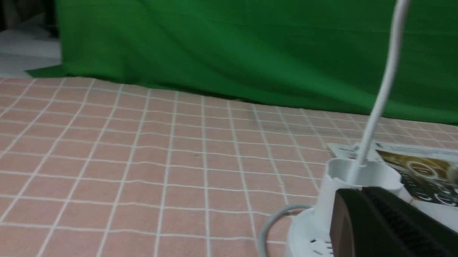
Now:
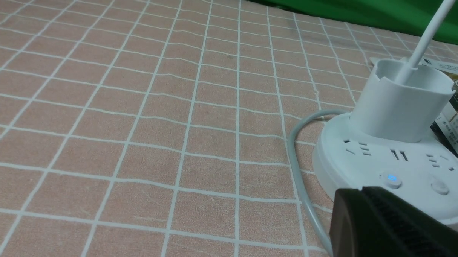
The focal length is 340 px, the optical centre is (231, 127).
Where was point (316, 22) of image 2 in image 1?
[275, 111]
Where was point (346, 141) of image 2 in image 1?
[313, 240]
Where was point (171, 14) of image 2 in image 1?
[138, 116]
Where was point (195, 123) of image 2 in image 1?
[165, 232]
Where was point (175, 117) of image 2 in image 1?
[145, 228]
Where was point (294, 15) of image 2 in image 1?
[253, 106]
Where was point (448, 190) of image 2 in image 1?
out of view
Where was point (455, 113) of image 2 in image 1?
[411, 198]
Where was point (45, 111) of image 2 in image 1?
[10, 237]
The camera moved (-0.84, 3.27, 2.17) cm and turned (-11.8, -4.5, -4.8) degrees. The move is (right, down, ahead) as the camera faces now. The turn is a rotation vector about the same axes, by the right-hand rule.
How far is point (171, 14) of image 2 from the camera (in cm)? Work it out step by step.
Match in image 1: (138, 116)
Lens distortion: small
With the camera's turn undone = (138, 116) rotated by (11.8, 4.5, 4.8) degrees = (168, 38)
Disparity in y = 38 - 14 = 24 px
Pixels from centre = 38 - 127 = -89 px
Depth = (focal length * move down - pixels from centre * move ahead) / disparity = (340 * 3.27 - (-89) * 2.17) / 24 = (1111.8 - (-193.13)) / 24 = 1304.93 / 24 = 54.4 cm
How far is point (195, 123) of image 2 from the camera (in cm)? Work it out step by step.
Match in image 1: (165, 232)
Lens distortion: small
With the camera's turn undone = (165, 232) rotated by (11.8, 4.5, 4.8) degrees = (189, 154)
Disparity in y = 154 - 123 = 31 px
Pixels from centre = 154 - 127 = 27 px
Depth = (focal length * move down - pixels from centre * move ahead) / disparity = (340 * 3.27 - 27 * 2.17) / 31 = (1111.8 - 58.59) / 31 = 1053.21 / 31 = 34.0 cm
